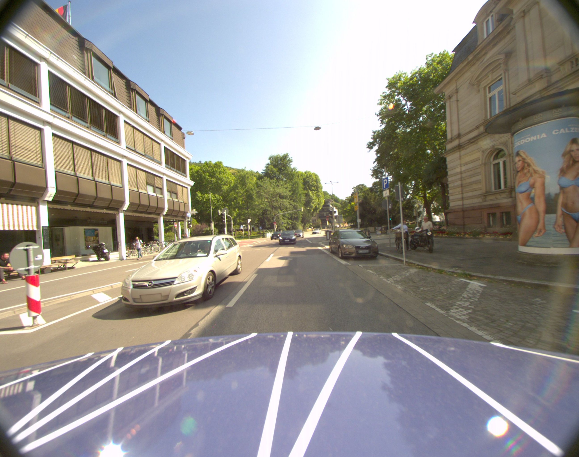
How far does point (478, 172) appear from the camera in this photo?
13706mm

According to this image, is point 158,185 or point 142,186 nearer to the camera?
point 142,186

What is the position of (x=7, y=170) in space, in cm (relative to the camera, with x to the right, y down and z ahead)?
(-1219, -260, 874)

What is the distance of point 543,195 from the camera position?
5.46 m

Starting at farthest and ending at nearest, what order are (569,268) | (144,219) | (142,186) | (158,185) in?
(144,219) > (158,185) > (142,186) > (569,268)

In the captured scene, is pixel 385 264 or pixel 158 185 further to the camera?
pixel 158 185

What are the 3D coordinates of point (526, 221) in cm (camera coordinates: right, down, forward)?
(673, -28, 579)

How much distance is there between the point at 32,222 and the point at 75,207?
99.9 inches

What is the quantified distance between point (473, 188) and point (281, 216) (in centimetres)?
4423

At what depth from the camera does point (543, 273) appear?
542 centimetres

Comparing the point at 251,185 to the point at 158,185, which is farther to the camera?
the point at 251,185

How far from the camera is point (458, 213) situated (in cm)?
1536

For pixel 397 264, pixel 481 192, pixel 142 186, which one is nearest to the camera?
pixel 397 264

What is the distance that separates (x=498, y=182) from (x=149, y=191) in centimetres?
2628

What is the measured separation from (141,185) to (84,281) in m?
10.8

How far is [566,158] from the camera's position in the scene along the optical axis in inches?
204

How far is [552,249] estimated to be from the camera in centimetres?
537

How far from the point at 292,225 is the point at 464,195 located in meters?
53.1

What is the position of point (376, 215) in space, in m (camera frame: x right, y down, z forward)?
(19.15, -3.34, 45.29)

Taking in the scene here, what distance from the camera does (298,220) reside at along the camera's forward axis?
6687 cm

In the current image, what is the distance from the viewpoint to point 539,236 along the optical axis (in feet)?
18.2

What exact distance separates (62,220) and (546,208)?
2357cm

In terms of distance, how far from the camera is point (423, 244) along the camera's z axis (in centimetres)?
971
